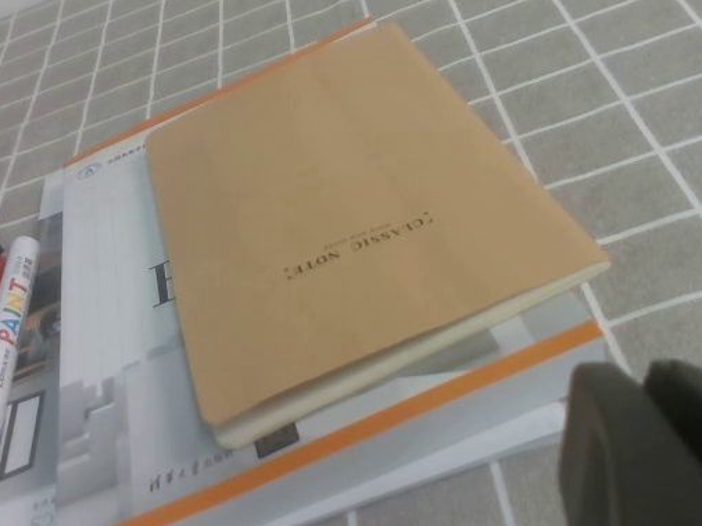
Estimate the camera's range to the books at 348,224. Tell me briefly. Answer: Approximately 12.8 inches.
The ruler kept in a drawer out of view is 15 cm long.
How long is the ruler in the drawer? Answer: The ruler in the drawer is 15 cm long.
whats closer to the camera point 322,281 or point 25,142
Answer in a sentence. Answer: Point 322,281 is nearer.
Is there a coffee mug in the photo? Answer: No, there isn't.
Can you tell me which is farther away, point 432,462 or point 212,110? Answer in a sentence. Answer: Point 212,110 is more distant.
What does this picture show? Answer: A notebook rests on top of a larger book on a grey tiled surface, with a white paint marker at the left and part of a dark gripper at the lower right.
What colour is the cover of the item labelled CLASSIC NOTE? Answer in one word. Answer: Brown
